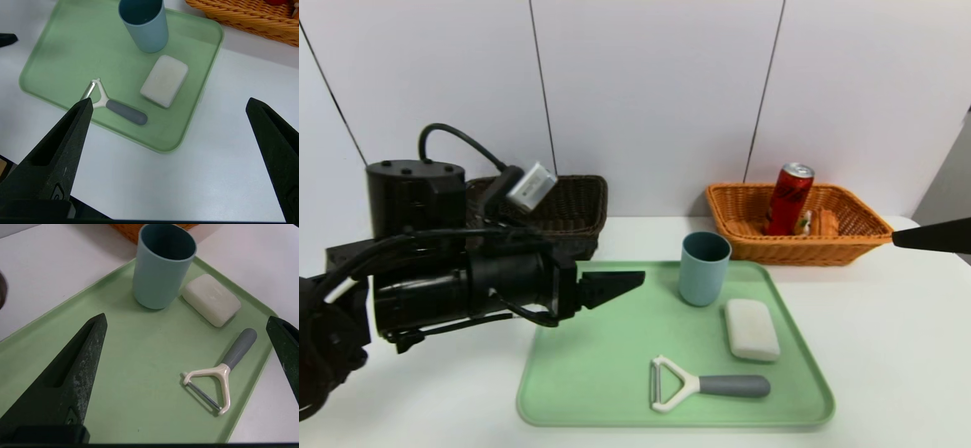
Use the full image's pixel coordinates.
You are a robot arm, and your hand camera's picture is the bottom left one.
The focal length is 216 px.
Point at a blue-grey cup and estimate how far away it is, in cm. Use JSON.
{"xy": [163, 264], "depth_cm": 24.5}
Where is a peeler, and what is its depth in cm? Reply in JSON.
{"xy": [220, 371], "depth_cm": 28.3}
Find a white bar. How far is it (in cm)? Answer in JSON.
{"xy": [211, 299], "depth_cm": 33.3}
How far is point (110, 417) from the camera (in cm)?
23.6
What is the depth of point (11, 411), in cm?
6.4
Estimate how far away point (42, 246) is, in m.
0.349
